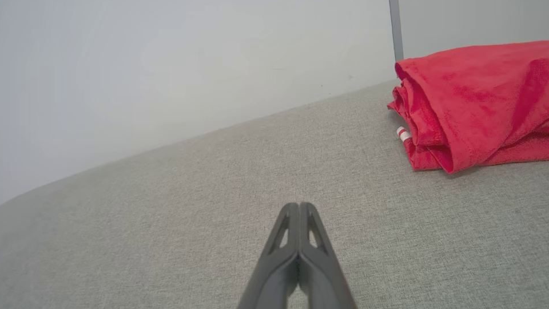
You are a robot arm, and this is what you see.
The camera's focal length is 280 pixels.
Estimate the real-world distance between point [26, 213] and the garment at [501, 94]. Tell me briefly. Close to 0.687 meters.
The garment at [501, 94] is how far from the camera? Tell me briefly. Estimated at 0.219 meters.
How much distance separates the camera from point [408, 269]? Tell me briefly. Roughly 0.172 meters.
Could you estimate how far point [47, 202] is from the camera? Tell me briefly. Close to 0.492 meters.
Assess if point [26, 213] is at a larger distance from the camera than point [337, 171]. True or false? true
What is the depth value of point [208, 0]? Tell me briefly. 0.563 meters from the camera.
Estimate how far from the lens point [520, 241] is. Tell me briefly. Maybe 0.161 meters.
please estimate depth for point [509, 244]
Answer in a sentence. I'd estimate 0.162 meters.
